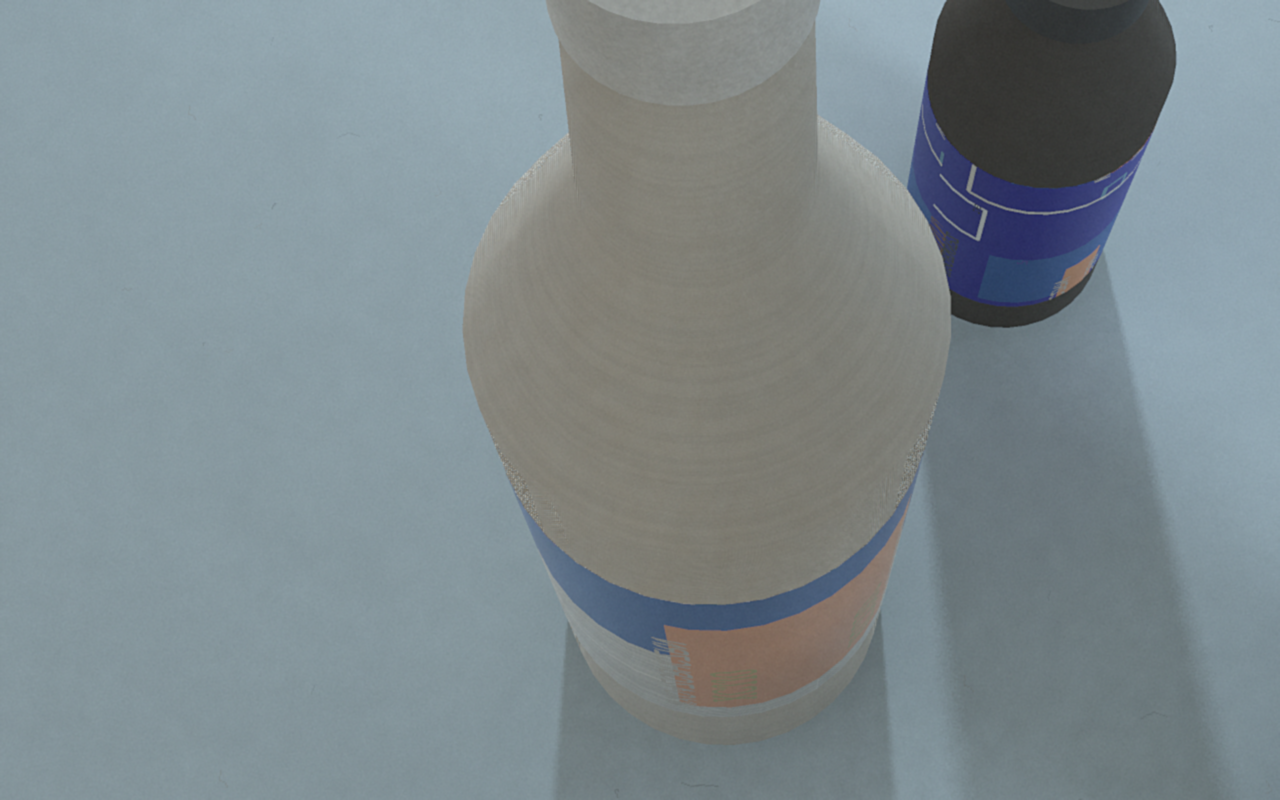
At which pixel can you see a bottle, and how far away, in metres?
[709, 363], 0.260 metres

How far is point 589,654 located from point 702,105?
0.808 feet

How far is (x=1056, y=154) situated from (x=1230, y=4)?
0.492 feet

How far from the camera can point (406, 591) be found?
48.3 cm

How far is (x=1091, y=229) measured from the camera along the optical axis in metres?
0.45

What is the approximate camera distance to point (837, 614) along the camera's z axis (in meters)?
0.36

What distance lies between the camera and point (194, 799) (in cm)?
46.9

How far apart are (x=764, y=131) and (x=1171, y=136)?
321 mm

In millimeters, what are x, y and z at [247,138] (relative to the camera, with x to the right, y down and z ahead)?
(-106, -71, 526)

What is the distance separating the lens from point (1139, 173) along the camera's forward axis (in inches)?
20.00

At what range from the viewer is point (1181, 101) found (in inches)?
20.23

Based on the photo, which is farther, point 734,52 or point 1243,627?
point 1243,627

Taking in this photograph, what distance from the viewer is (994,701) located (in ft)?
1.53

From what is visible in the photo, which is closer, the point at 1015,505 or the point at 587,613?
the point at 587,613

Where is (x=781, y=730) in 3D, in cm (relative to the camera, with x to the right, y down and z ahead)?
(3.4, 7.8, 46.1)

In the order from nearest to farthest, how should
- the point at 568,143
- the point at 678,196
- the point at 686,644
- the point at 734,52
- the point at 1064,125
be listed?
1. the point at 734,52
2. the point at 678,196
3. the point at 568,143
4. the point at 686,644
5. the point at 1064,125

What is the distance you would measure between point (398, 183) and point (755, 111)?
31.7 cm

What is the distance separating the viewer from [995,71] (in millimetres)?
396
